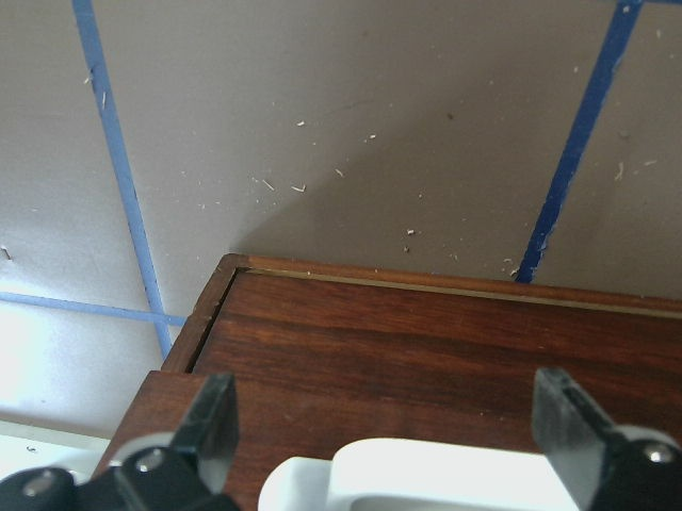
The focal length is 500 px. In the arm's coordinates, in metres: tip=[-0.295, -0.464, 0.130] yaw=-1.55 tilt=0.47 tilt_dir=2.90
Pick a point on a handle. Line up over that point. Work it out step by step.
Handle: pixel (426, 479)
Spot straight below the gripper: (407, 174)
Gap right in the picture ≈ 0.016 m
Gap up in the picture ≈ -0.047 m
Picture right, in the arm's axes = (cos(yaw), sin(yaw)) = (cos(-1.55), sin(-1.55)) = (0.021, -1.000)
Picture up, in the arm's axes = (-sin(yaw), cos(yaw)) = (1.000, 0.021)
Move = gap right · picture right + gap up · picture up = 0.016 · (0.021, -1.000) + (-0.047) · (1.000, 0.021) = (-0.047, -0.017) m
Target = tip + move = (-0.295, -0.464) + (-0.047, -0.017) = (-0.342, -0.481) m
Distance to move = √((-0.047)² + (-0.017)²) = 0.050 m
Lined up to begin with (within 0.02 m)? 0.050 ≥ 0.02, so no
